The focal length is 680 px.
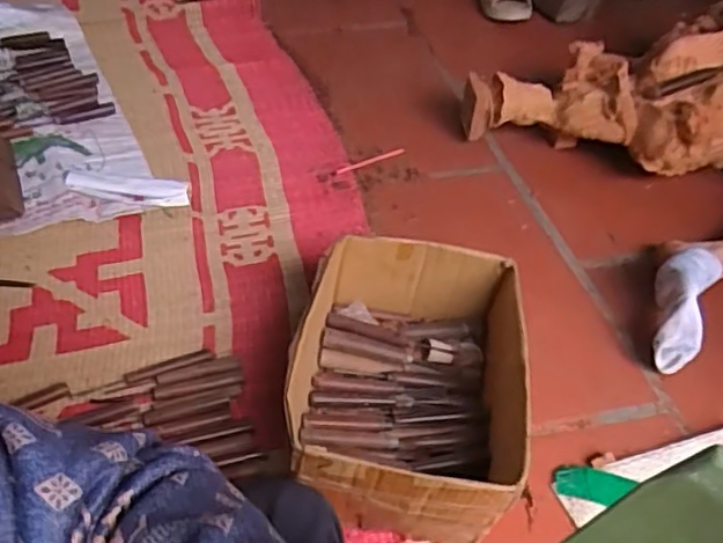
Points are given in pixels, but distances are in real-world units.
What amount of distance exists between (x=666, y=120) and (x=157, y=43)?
907 mm

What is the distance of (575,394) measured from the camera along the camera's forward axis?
0.937 meters

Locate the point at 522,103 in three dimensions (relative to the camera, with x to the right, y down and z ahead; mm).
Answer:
(255, -271, 1212)

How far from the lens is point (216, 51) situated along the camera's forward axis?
1333 millimetres

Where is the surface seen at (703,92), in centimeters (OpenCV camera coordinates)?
(51.7, -27.0, 118.1)

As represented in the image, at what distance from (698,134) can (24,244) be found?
102.0cm

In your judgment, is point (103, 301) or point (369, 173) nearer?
point (103, 301)

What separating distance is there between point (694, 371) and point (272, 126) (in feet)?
2.507

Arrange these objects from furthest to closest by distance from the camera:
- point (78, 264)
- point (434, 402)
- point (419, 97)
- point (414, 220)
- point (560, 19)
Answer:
1. point (560, 19)
2. point (419, 97)
3. point (414, 220)
4. point (78, 264)
5. point (434, 402)

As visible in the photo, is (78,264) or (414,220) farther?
(414,220)

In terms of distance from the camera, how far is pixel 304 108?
4.218 ft

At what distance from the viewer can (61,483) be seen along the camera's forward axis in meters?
0.200

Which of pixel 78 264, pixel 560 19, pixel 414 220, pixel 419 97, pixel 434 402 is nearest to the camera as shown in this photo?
pixel 434 402

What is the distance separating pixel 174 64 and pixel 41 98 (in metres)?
0.265

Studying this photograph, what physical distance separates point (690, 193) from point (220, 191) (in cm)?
76.4

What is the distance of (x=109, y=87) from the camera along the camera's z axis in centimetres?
121.9

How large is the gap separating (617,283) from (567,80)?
0.387 metres

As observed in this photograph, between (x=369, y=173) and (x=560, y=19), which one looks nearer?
(x=369, y=173)

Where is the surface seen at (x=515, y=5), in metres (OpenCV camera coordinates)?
(0.304, -0.544, 1.541)

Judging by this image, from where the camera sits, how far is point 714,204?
1.197 meters

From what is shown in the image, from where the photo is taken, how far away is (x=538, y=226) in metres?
1.162

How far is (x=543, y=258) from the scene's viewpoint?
1.121 m

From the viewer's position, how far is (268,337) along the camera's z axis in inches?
35.12
